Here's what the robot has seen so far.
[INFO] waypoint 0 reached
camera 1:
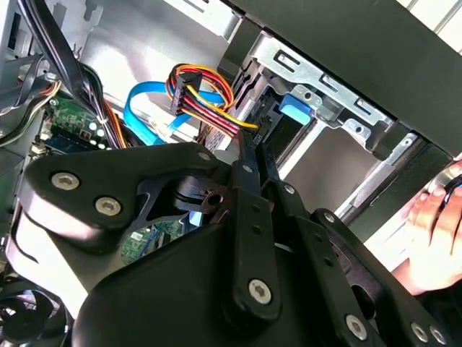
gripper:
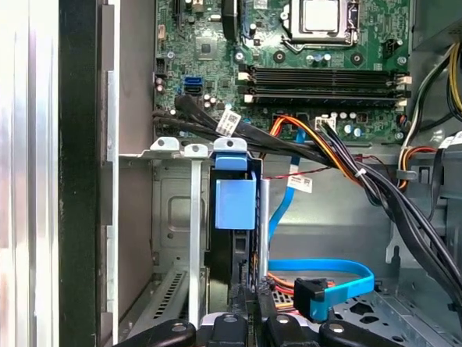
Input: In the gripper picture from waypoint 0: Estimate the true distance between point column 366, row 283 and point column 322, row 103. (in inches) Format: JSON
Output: {"estimate_in": 7.0}
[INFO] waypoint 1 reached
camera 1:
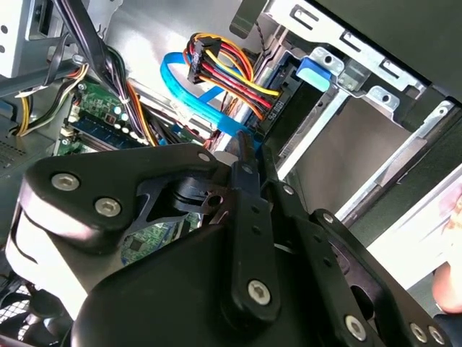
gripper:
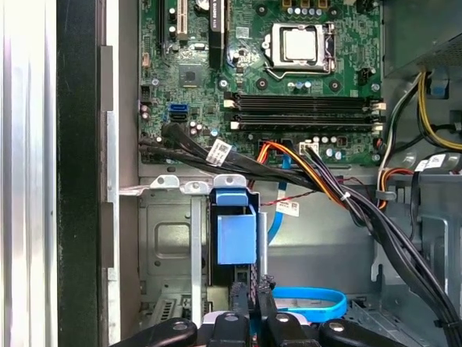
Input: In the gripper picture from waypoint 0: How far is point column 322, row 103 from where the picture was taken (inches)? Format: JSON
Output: {"estimate_in": 11.2}
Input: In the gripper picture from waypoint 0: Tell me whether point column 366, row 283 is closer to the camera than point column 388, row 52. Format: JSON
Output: {"estimate": true}
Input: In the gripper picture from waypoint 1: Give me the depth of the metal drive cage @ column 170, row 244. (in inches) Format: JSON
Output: {"estimate_in": 12.4}
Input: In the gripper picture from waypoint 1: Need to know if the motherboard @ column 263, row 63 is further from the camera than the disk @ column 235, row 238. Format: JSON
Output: {"estimate": true}
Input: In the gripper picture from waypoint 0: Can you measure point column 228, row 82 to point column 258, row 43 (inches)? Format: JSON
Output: {"estimate_in": 1.8}
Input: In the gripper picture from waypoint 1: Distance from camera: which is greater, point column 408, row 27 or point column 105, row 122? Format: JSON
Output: {"estimate": "point column 408, row 27"}
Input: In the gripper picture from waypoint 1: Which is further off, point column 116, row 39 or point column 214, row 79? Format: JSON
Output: {"estimate": "point column 214, row 79"}
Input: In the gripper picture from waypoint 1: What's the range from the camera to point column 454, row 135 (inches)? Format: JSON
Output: {"estimate_in": 13.0}
